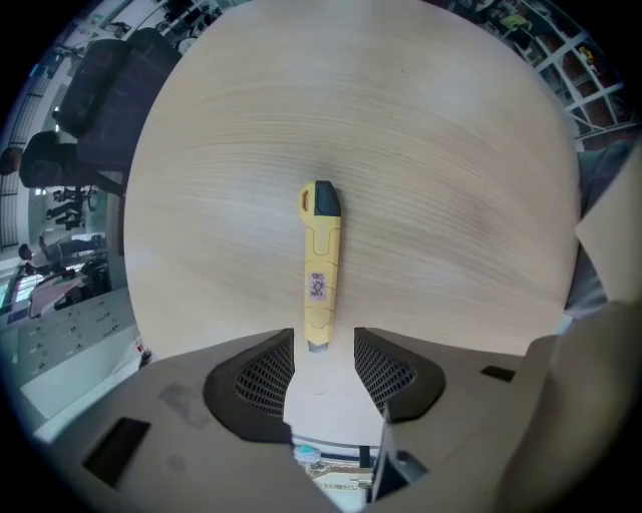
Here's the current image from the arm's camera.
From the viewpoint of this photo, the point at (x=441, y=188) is 20 cm away.
